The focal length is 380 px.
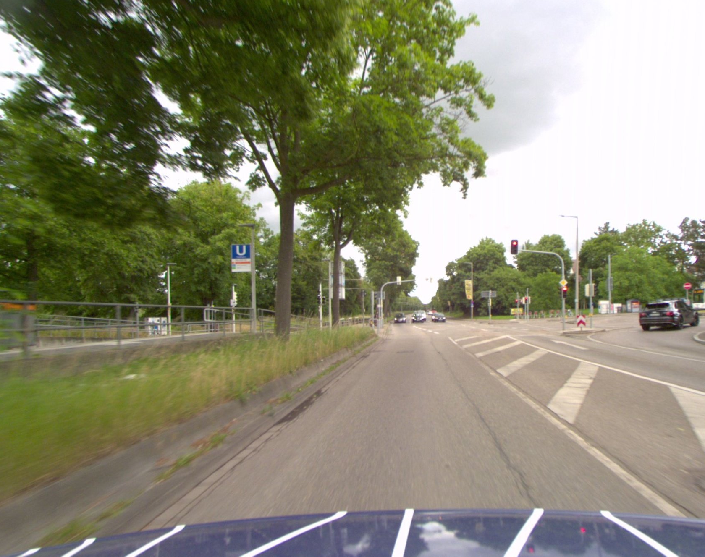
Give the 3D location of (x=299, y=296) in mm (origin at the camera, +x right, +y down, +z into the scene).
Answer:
(-7098, 2808, 56686)

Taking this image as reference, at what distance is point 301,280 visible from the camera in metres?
54.8

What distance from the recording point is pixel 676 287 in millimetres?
56395

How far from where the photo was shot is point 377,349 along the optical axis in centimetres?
1823

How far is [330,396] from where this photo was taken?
7947 millimetres

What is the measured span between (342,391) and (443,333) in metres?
19.5

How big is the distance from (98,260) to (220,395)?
21.3 metres

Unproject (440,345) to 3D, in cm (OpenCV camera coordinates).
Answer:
(426, 318, 1747)

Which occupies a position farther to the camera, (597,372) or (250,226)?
(250,226)

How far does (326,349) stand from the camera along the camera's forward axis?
1143cm

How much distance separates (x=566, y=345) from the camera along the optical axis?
48.7 feet

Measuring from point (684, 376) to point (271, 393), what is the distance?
8.89 m

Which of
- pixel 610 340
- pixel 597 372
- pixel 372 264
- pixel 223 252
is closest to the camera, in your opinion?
pixel 597 372

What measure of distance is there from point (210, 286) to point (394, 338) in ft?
60.8

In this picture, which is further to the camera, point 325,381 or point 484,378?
point 325,381

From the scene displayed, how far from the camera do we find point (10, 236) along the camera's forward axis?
4.95 metres

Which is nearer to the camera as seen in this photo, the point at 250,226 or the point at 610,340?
the point at 250,226

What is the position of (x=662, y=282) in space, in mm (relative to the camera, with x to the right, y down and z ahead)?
(47462, 367, 52002)

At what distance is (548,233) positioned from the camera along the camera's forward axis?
74.6m

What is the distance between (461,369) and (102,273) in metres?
27.4

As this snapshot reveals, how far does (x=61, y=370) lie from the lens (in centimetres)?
684

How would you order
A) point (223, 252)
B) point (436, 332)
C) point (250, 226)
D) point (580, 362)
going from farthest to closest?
point (223, 252) → point (436, 332) → point (250, 226) → point (580, 362)

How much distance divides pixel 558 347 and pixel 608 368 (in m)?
6.03
